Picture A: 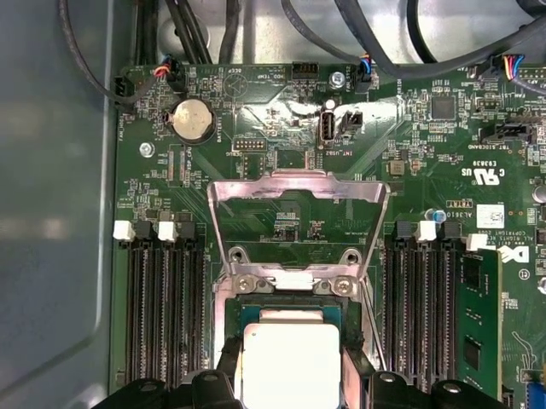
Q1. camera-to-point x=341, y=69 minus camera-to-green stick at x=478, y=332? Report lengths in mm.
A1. Point x=341, y=69 is more remote from the camera than the green stick at x=478, y=332 by 27 mm.

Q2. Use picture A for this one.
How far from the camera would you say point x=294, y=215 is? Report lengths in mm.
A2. The z-distance from the camera to point x=294, y=215 is 167 mm.

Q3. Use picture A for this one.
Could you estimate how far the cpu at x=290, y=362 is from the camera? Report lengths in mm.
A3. As far as I can tell, the cpu at x=290, y=362 is 149 mm from the camera.

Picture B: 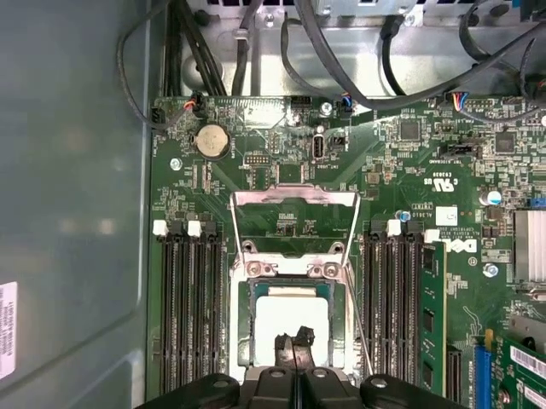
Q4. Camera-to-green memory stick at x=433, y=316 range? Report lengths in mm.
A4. Seen from the camera, the green memory stick at x=433, y=316 lies at a depth of 185 mm.

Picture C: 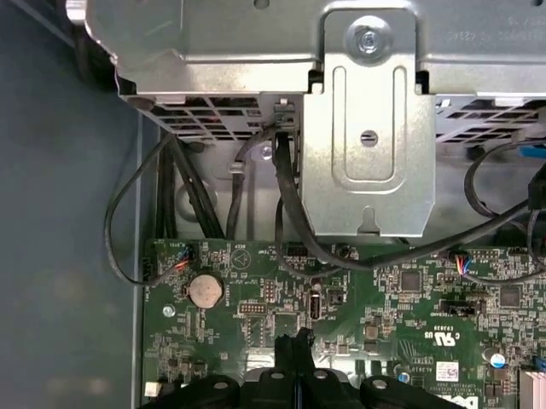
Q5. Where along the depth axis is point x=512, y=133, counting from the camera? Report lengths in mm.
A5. From the lens, point x=512, y=133 is about 181 mm away.

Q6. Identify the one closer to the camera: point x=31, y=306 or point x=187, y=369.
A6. Comparing point x=31, y=306 with point x=187, y=369, the nearer to the camera is point x=31, y=306.

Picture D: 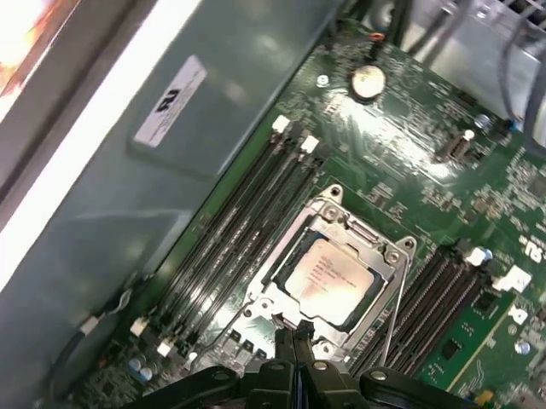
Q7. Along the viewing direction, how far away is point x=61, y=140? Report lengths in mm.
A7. In camera coordinates, point x=61, y=140 has a depth of 64 mm.

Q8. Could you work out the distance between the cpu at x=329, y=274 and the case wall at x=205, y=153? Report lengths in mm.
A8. The estimated distance from the case wall at x=205, y=153 to the cpu at x=329, y=274 is 103 mm.

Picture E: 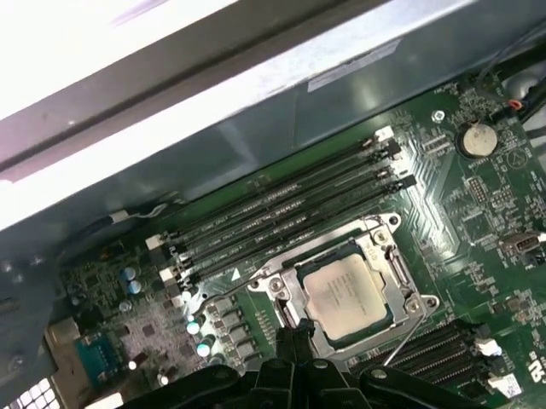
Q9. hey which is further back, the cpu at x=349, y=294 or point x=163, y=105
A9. Of the cpu at x=349, y=294 and point x=163, y=105, the one farther from the camera is the cpu at x=349, y=294.

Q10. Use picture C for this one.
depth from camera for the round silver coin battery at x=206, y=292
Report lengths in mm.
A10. From the lens, the round silver coin battery at x=206, y=292 is about 203 mm away.

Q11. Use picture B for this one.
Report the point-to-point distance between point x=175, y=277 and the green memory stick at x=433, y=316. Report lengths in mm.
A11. distance from point x=175, y=277 to the green memory stick at x=433, y=316 is roughly 153 mm

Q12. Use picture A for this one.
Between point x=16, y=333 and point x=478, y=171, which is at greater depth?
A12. From the camera's viewpoint, the farther of point x=16, y=333 and point x=478, y=171 is point x=478, y=171.

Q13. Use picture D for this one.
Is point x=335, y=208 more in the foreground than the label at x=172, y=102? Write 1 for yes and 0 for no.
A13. 0

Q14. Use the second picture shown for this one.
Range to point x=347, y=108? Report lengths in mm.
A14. From where the picture was taken, point x=347, y=108 is about 201 mm away.

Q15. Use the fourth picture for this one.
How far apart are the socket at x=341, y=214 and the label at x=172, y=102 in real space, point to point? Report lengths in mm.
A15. Going straight from the socket at x=341, y=214 to the label at x=172, y=102 covers 132 mm.

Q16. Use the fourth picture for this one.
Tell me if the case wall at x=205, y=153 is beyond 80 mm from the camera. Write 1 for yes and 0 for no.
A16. 1

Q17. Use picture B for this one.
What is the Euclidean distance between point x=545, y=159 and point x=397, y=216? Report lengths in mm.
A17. The vector from point x=545, y=159 to point x=397, y=216 has a length of 99 mm.

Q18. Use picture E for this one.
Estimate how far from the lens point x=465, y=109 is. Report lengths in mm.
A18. The distance between the lens and point x=465, y=109 is 208 mm.

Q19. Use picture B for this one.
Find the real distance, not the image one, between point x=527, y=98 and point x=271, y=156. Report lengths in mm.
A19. The straight-line distance between point x=527, y=98 and point x=271, y=156 is 157 mm.

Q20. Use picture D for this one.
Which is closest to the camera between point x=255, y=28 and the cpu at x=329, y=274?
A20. Of point x=255, y=28 and the cpu at x=329, y=274, the lower depth value goes to point x=255, y=28.

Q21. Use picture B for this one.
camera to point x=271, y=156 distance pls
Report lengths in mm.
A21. The camera depth at point x=271, y=156 is 214 mm.

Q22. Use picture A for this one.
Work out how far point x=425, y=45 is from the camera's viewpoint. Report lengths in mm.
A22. As far as I can tell, point x=425, y=45 is 170 mm from the camera.

